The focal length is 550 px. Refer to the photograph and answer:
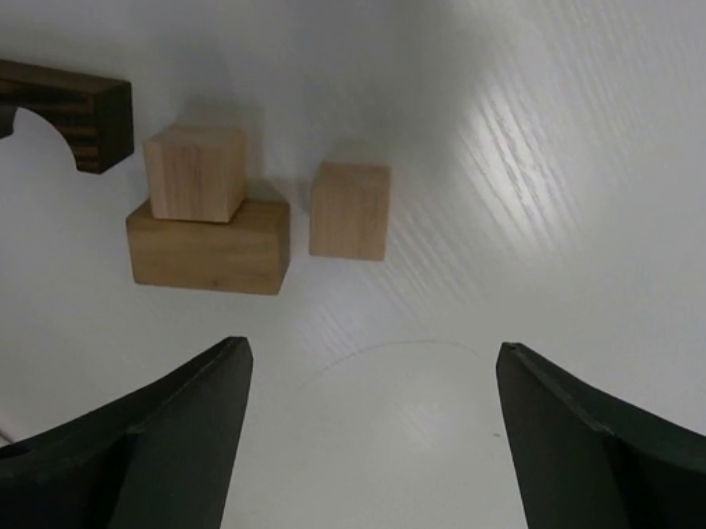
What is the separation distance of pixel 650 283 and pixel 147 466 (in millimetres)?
232

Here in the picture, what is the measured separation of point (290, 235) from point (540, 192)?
109 millimetres

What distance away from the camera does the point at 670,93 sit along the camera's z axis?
0.205 metres

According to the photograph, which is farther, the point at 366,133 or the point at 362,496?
the point at 362,496

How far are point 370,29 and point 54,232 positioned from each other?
165 millimetres

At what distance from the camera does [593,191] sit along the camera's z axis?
22.5cm

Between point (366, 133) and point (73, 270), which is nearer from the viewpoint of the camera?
point (366, 133)

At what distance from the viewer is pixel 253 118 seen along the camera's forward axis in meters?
0.221

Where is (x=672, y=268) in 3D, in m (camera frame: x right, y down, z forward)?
(0.145, 0.002, 0.238)

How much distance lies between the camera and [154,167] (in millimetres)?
202

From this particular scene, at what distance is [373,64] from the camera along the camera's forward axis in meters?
0.208

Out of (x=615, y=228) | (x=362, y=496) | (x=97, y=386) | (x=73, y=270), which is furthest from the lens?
(x=362, y=496)

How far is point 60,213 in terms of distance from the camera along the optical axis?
0.803 ft

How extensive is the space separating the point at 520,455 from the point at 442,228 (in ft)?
0.415

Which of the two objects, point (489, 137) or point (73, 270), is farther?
point (73, 270)

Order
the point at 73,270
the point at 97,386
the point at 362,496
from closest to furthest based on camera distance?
the point at 73,270
the point at 97,386
the point at 362,496

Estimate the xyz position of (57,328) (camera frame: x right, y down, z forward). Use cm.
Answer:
(-14.6, 3.2, 27.3)

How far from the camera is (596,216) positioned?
230mm

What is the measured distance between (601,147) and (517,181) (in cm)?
3.6

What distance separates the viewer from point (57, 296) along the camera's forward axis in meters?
0.264

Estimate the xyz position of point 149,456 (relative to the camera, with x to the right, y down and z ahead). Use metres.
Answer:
(-0.033, 0.031, 0.088)

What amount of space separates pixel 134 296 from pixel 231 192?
88 millimetres

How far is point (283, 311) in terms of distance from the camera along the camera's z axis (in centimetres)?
26.1
